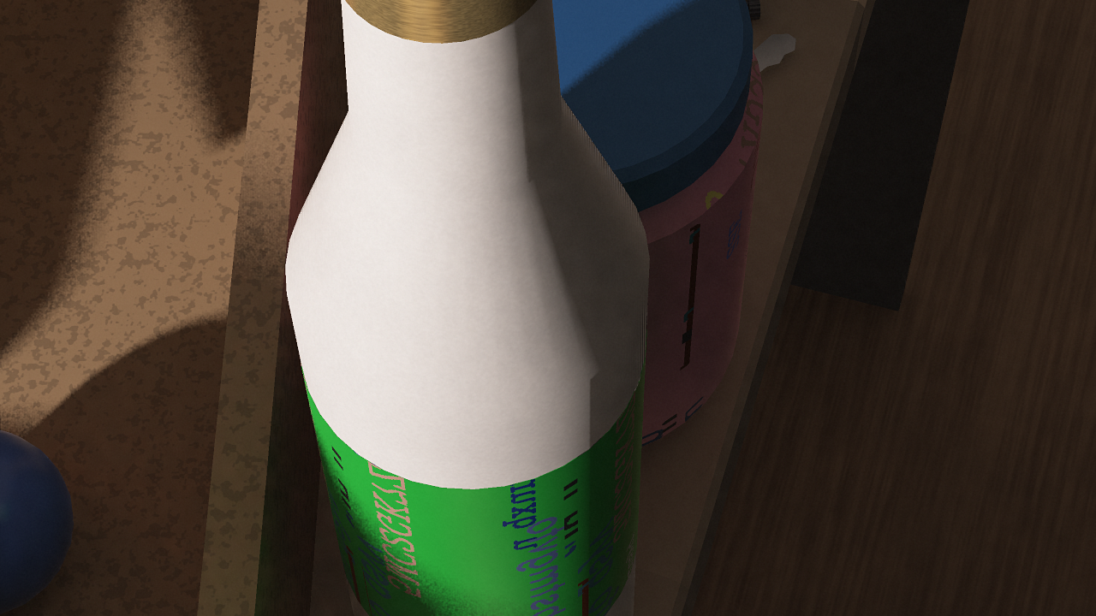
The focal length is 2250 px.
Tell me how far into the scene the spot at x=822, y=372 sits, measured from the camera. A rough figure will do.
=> roughly 1496 mm
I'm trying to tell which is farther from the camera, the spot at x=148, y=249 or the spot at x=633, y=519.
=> the spot at x=148, y=249
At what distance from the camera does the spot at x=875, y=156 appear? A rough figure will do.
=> roughly 1387 mm
